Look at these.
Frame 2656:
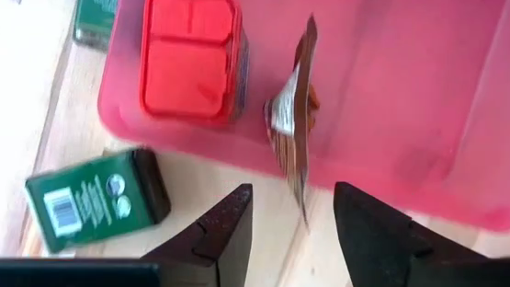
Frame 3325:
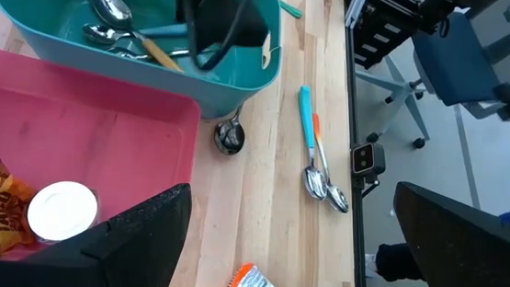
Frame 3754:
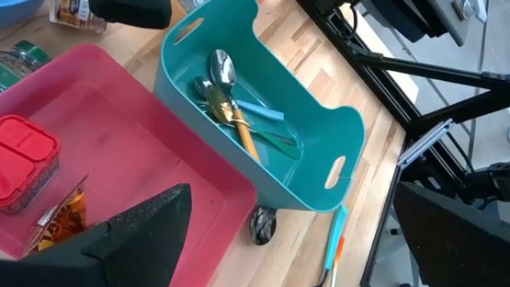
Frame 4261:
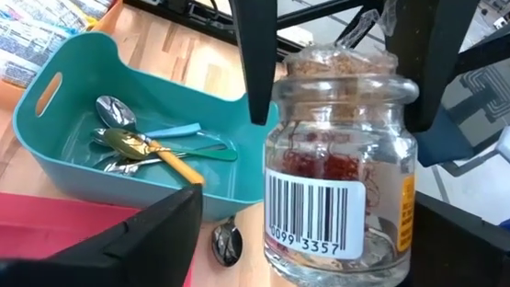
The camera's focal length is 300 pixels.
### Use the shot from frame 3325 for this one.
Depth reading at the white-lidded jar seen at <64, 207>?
0.226 meters or so.

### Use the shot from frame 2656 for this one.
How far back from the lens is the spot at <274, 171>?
I'd say 0.233 meters.

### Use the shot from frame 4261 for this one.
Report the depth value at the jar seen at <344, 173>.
The jar seen at <344, 173> sits about 0.064 meters away.

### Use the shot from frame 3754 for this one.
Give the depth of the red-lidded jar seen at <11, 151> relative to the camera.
It's about 0.237 meters away.

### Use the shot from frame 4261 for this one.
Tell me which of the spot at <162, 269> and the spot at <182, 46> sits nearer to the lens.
the spot at <162, 269>

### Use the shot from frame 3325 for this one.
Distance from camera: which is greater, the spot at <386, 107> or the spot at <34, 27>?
That would be the spot at <386, 107>.

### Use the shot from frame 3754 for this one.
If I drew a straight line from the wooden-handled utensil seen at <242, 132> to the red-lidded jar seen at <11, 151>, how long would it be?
About 0.263 meters apart.

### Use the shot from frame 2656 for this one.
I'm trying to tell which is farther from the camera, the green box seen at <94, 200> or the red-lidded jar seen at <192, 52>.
My answer is the green box.

